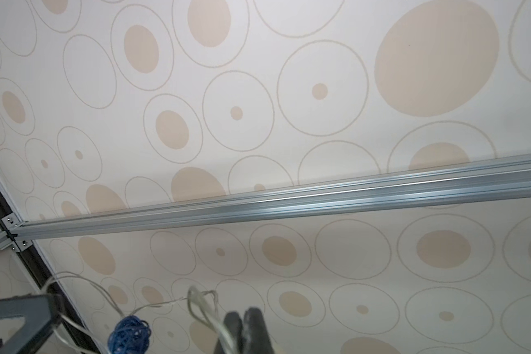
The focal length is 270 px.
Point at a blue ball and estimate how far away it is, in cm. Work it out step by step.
Pixel: (133, 327)
Opposite edges: (111, 332), (145, 351)
Span in the image = √((145 - 111)² + (351 - 332)²) = 39 px
True span ≈ 2.3 cm
Distance from the camera = focal length · true span / span in the image = 270 · 2.3 / 39 = 15.9 cm
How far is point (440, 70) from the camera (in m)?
0.280
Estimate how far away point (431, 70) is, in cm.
28.3
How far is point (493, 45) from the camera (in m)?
0.259
